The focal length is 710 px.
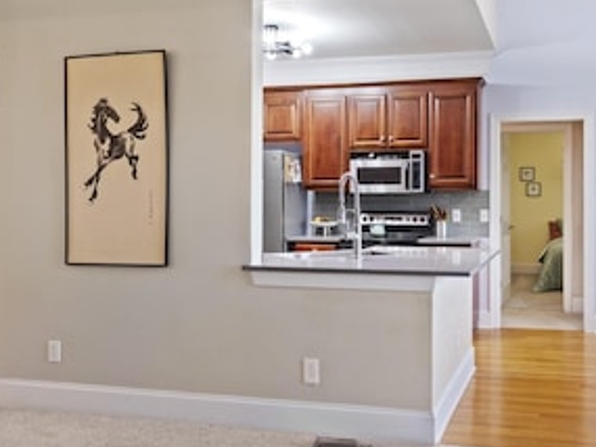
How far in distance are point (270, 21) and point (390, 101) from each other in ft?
5.15

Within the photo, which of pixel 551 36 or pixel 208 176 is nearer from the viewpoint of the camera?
pixel 208 176

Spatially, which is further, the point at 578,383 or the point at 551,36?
the point at 551,36

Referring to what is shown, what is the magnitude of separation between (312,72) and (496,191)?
7.12 feet

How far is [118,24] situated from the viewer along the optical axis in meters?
3.99

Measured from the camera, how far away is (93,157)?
4.09m

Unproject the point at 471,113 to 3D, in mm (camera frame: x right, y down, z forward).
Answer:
(1591, -1005, 6231)

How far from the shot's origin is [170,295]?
3.97m

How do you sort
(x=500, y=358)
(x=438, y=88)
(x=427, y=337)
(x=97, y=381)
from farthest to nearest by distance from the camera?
(x=438, y=88), (x=500, y=358), (x=97, y=381), (x=427, y=337)

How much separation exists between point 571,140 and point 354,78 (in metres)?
2.24

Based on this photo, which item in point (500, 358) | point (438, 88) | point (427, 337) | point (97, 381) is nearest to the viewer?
point (427, 337)

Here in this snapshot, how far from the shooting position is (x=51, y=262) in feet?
14.0

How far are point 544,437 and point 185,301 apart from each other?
1982 mm

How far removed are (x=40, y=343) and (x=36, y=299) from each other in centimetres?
25

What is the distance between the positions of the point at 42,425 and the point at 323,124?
3815 millimetres

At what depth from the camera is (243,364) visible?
382 cm

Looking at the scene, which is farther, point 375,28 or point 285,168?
point 285,168

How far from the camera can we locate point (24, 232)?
4.33 meters

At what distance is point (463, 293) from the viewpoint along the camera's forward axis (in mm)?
4454

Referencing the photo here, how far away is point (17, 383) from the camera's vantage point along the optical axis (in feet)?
14.4

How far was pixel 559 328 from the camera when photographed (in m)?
6.24

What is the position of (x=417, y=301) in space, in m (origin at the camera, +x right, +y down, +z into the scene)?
(0.59, 0.38, 3.44)

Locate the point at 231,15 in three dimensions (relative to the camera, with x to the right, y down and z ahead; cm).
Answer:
(-34, -110, 373)
